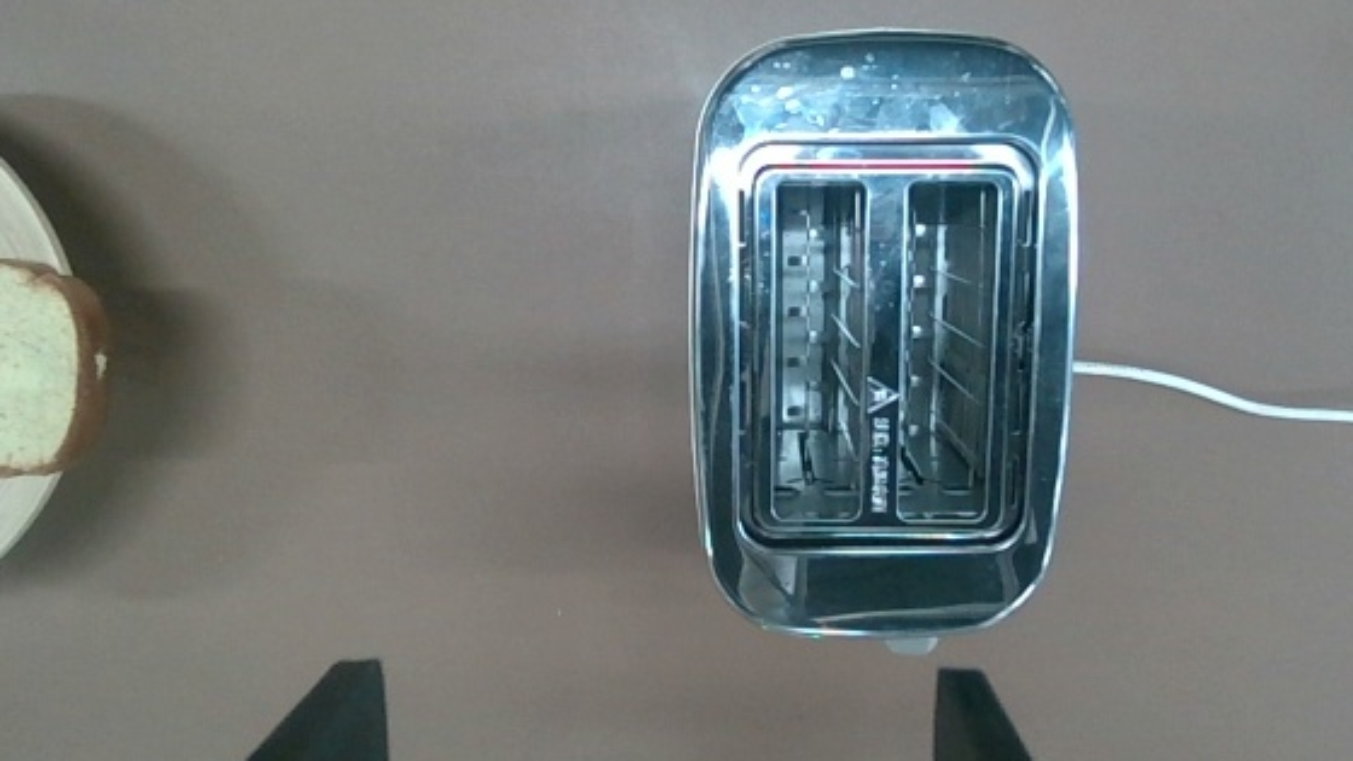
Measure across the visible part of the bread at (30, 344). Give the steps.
Actual size ≈ 12.2 cm
Endpoints: (30, 264), (30, 472)
Apparent size = 472 − 264 = 208 px
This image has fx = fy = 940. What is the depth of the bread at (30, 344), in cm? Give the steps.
Distance = focal length × actual size / apparent size = 940 × 12.2 / 208 = 55.1 cm
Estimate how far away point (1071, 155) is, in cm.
36.3
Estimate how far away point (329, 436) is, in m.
0.58
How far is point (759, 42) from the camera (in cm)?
53.5
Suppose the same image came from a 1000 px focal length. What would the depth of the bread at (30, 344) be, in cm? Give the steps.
Distance = focal length × actual size / apparent size = 1000 × 12.2 / 208 = 58.7 cm
